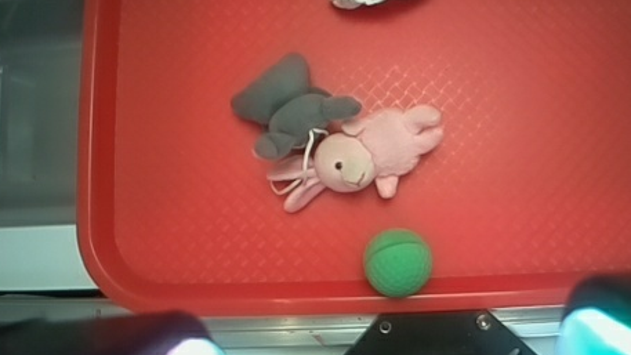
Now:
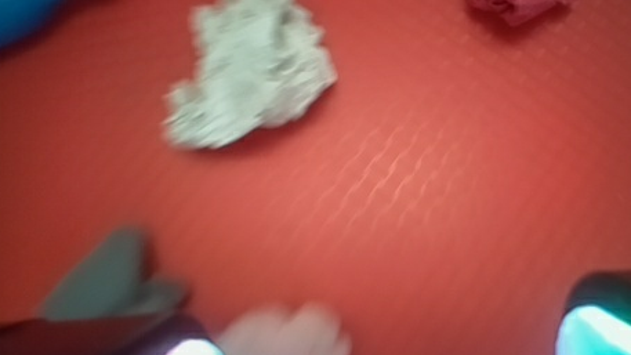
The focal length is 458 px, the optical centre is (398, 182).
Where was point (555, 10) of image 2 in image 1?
out of view
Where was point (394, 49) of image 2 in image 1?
out of view
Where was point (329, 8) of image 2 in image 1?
out of view
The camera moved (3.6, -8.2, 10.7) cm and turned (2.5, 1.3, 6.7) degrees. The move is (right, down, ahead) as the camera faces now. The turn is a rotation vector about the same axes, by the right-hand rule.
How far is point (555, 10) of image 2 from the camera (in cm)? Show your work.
In image 1: out of view, so can't triangulate
Estimated depth ≈ 22.4 cm
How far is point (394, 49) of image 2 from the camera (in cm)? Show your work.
In image 1: out of view, so can't triangulate
Estimated depth ≈ 21.9 cm
